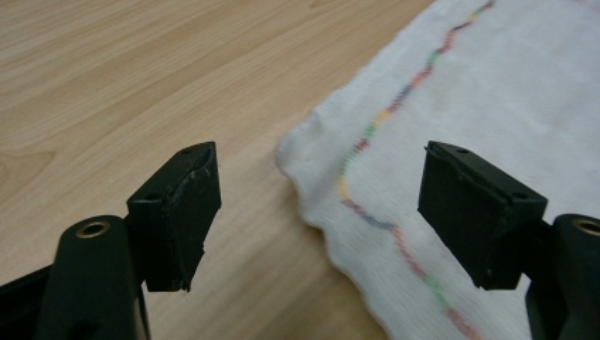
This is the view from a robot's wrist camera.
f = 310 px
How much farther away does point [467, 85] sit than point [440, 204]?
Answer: roughly 8.6 centimetres
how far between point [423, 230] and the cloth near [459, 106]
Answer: roughly 7.9 centimetres
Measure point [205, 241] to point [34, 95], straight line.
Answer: roughly 13.0 centimetres
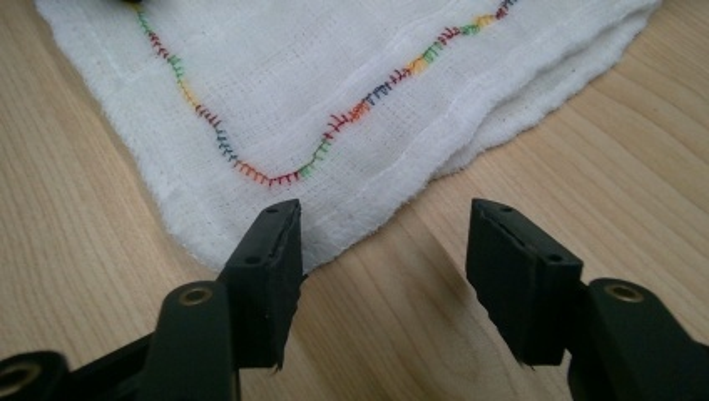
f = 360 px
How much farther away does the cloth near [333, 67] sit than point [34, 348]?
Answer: roughly 3.2 centimetres
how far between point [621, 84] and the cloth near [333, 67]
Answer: roughly 11.5 centimetres
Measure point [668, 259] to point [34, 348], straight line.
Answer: roughly 19.1 centimetres
